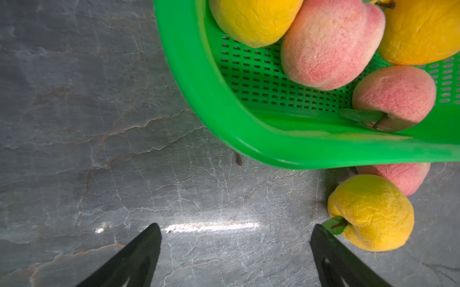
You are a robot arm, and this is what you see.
the basket near (240, 85) distance from fingertips:
12.3 cm.
jaw tip to the pink-red toy peach near (406, 174) distance:
20.9 cm.
viewer distance to the small brown stem near (384, 118):
18.7 cm.
lateral correction for the small brown stem near (384, 118):
Right.
gripper line to the small brown stem near (384, 118), vertical (wrist cam):
Up 2.7 cm.
